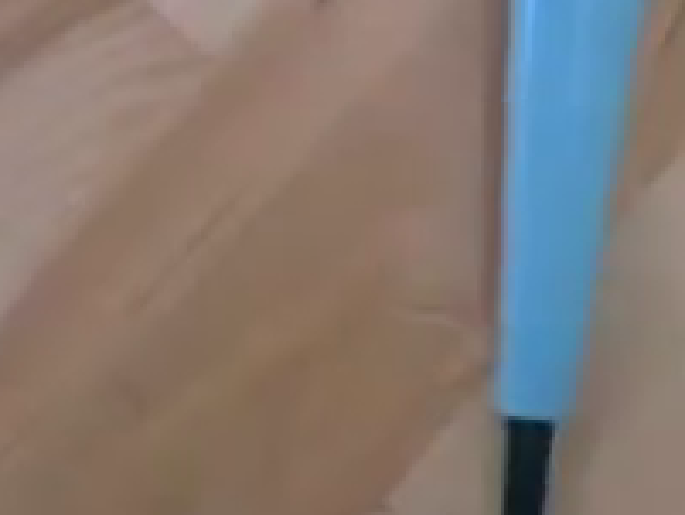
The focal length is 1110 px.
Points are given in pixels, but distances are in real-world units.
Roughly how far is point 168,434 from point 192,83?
3.7 centimetres

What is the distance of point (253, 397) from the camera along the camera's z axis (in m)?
0.12

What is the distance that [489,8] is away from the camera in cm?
11.9

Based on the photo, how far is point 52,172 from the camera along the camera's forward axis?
0.12 meters

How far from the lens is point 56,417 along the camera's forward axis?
11.9cm

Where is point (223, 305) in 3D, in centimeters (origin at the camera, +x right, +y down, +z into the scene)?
(-1.2, 0.5, 11.9)

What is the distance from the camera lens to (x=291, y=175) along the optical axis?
0.12m

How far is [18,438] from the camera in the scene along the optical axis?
119 millimetres

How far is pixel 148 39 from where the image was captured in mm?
118

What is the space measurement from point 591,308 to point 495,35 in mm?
31

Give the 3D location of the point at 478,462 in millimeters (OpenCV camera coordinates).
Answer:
(15, 23, 121)

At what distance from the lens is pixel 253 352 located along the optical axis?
0.391 feet

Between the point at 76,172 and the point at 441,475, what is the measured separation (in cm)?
5.0

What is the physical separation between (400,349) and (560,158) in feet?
0.09

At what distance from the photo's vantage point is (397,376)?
0.12 meters

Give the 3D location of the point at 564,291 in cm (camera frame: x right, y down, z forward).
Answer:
(2.3, 0.4, 11.3)
